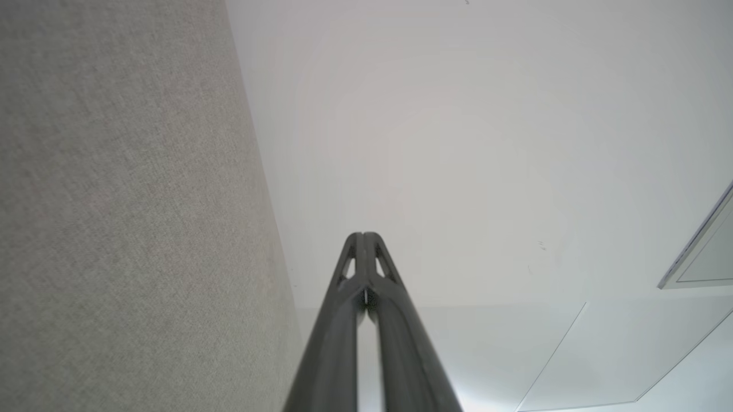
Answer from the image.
### Tell me the distance from the viewpoint to the spot at pixel (427, 67).
a. 886 millimetres
b. 274 millimetres
c. 1593 millimetres
d. 493 millimetres
d

### From this vantage point, how far off is the spot at pixel (524, 92)?
a. 990 millimetres
b. 493 millimetres
b

### Compute the depth of the spot at pixel (98, 306) in camera coordinates.
a. 1304 millimetres
b. 627 millimetres
c. 145 millimetres
d. 302 millimetres
c

### The spot at pixel (667, 176) vs the spot at pixel (645, 63): is the first one nearer the camera?
a. No
b. Yes
a

### Distance of the spot at pixel (524, 92) relative to the spot at pixel (98, 306)?
a. 857 millimetres
b. 600 millimetres
c. 420 millimetres
d. 1225 millimetres
b

### Of the spot at pixel (456, 324) and the spot at pixel (185, 115), which has the smaller depth?
a. the spot at pixel (185, 115)
b. the spot at pixel (456, 324)
a

### Now find how far the spot at pixel (427, 67) is from the spot at pixel (645, 63).
a. 841 millimetres
b. 352 millimetres
c. 544 millimetres
d. 228 millimetres
b

